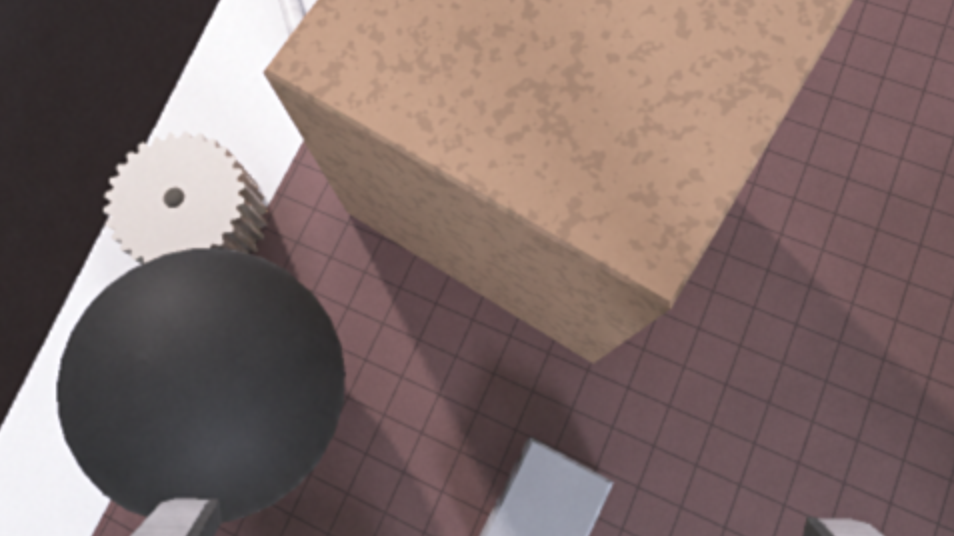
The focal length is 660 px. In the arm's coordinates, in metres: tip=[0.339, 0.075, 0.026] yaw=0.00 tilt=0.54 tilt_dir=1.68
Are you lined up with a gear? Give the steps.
Gear: pixel (205, 187)
Where the gripper would land: (497, 483)
Offset right in the picture ≈ -0.085 m
Offset up in the picture ≈ 0.080 m
Picture right, in the arm's axes = (cos(yaw), sin(yaw)) = (cos(0.00), sin(0.00)) = (1.000, 0.000)
Picture up, in the arm's axes = (-sin(yaw), cos(yaw)) = (0.000, 1.000)
Move = offset right × picture right + offset up × picture up = -0.085 × (1.000, 0.000) + 0.080 × (0.000, 1.000) = (-0.085, 0.080) m
Goal = tip + move = (0.339, 0.075) + (-0.085, 0.080) = (0.254, 0.155) m
Length of the move = √((-0.085)² + 0.080²) = 0.117 m
Lined up (within 0.02 m)? 0.117 ≥ 0.02, so no
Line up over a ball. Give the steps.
Ball: pixel (201, 383)
Where the gripper would land: (497, 483)
Offset right in the picture ≈ -0.060 m
Offset up in the picture ≈ 0.021 m
Picture right, in the arm's axes = (cos(yaw), sin(yaw)) = (cos(0.00), sin(0.00)) = (1.000, 0.000)
Picture up, in the arm's axes = (-sin(yaw), cos(yaw)) = (0.000, 1.000)
Move = offset right × picture right + offset up × picture up = -0.060 × (1.000, 0.000) + 0.021 × (0.000, 1.000) = (-0.060, 0.021) m
Goal = tip + move = (0.339, 0.075) + (-0.060, 0.021) = (0.279, 0.096) m
Length of the move = √((-0.060)² + 0.021²) = 0.064 m
Lined up before the move (within 0.02 m)? 0.064 ≥ 0.02, so no
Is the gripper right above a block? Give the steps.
Block: pixel (543, 521)
Where the gripper would land: (497, 483)
Offset right in the picture ≈ 0.011 m
Offset up in the picture ≈ -0.008 m
Picture right, in the arm's axes = (cos(yaw), sin(yaw)) = (cos(0.00), sin(0.00)) = (1.000, 0.000)
Picture up, in the arm's axes = (-sin(yaw), cos(yaw)) = (0.000, 1.000)
Move = offset right × picture right + offset up × picture up = 0.011 × (1.000, 0.000) + (-0.008) × (0.000, 1.000) = (0.011, -0.008) m
Goal = tip + move = (0.339, 0.075) + (0.011, -0.008) = (0.350, 0.067) m
Length of the move = √(0.011² + (-0.008)²) = 0.014 m
Lined up (within 0.02 m)? 0.014 < 0.02, so yes
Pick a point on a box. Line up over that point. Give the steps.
Box: pixel (549, 83)
Where the gripper would land: (497, 483)
Offset right in the picture ≈ 0.007 m
Offset up in the picture ≈ 0.075 m
Picture right, in the arm's axes = (cos(yaw), sin(yaw)) = (cos(0.00), sin(0.00)) = (1.000, 0.000)
Picture up, in the arm's axes = (-sin(yaw), cos(yaw)) = (0.000, 1.000)
Move = offset right × picture right + offset up × picture up = 0.007 × (1.000, 0.000) + 0.075 × (0.000, 1.000) = (0.007, 0.075) m
Goal = tip + move = (0.339, 0.075) + (0.007, 0.075) = (0.346, 0.150) m
Length of the move = √(0.007² + 0.075²) = 0.075 m
Lined up before the move (within 0.02 m)? 0.075 ≥ 0.02, so no
